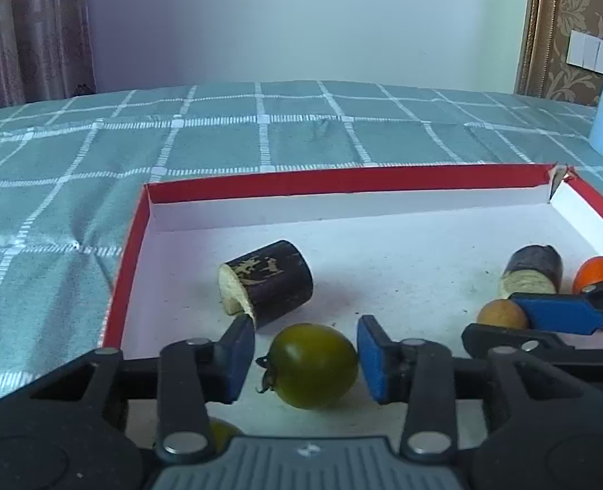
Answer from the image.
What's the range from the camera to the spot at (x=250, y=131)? Roughly 406 millimeters
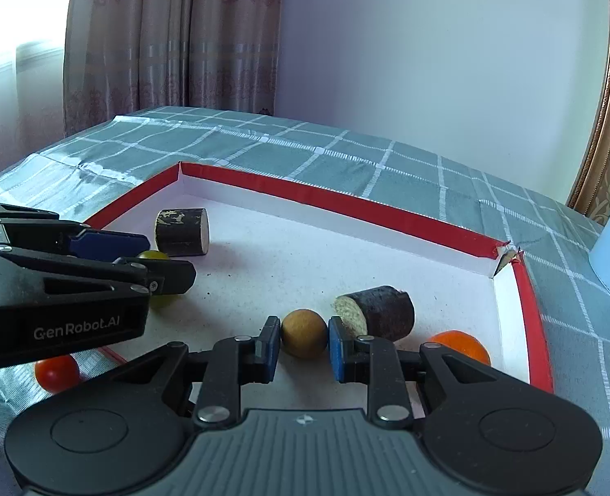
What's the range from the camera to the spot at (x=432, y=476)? Roughly 38 millimeters
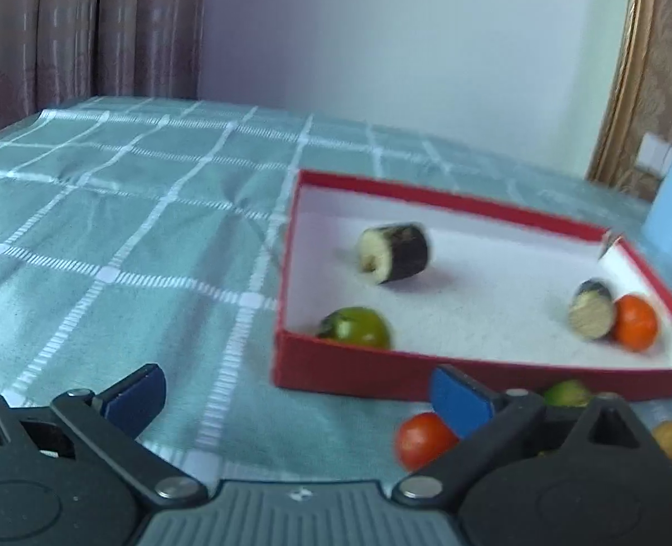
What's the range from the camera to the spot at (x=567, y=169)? Roughly 1053 millimeters
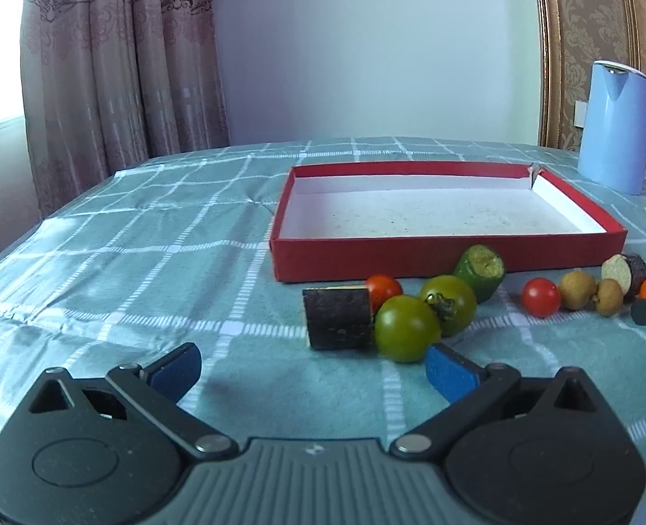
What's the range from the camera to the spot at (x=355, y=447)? Roughly 60 millimeters
